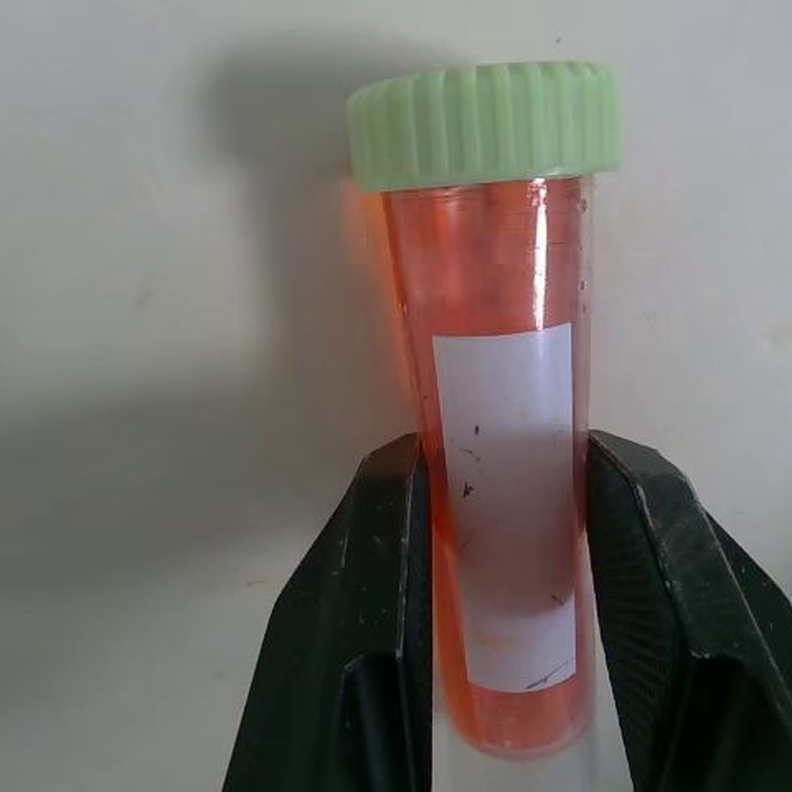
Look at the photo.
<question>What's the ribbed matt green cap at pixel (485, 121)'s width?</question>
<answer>Maybe 0.012 m.</answer>
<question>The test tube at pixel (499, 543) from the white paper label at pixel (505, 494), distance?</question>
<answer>I'd say 0.008 m.</answer>
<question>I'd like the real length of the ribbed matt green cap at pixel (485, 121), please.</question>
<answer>About 0.033 m, I think.</answer>
